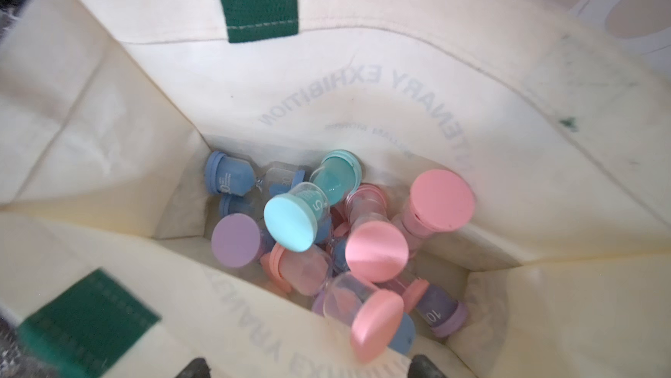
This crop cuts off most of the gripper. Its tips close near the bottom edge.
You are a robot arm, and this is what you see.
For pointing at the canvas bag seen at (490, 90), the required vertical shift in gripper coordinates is up.
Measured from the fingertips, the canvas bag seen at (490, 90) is 14.9 cm away.
